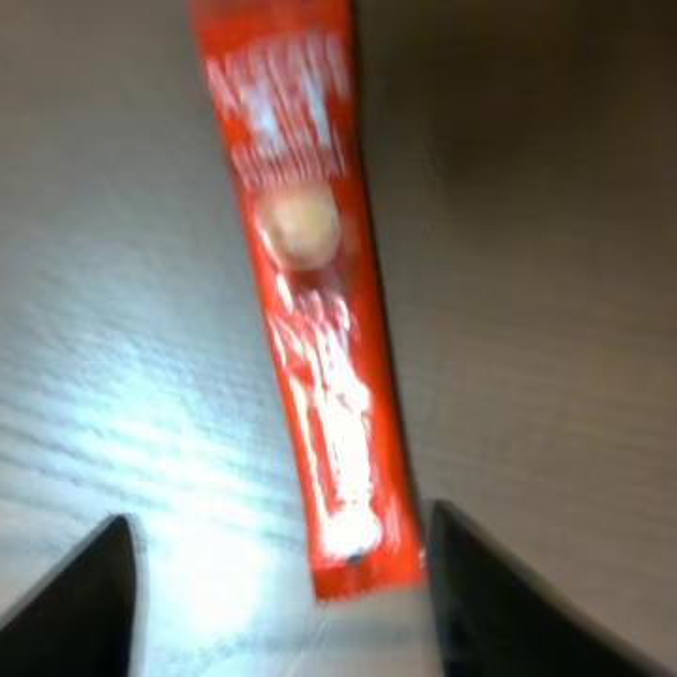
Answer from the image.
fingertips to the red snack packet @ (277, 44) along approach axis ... 81 mm
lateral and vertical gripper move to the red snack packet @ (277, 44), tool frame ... right by 2 mm; up by 74 mm
